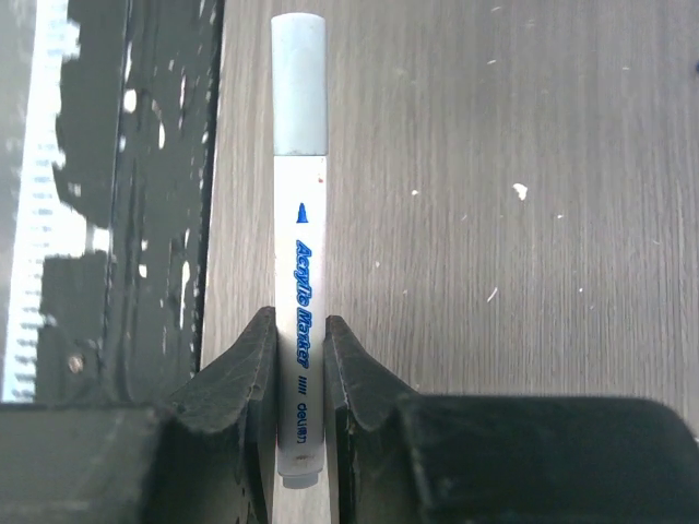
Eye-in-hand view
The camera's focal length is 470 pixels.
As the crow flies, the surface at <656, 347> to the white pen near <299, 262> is 0.259 metres.
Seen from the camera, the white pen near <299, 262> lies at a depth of 0.113 metres.
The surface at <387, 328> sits 0.288 metres from the camera.
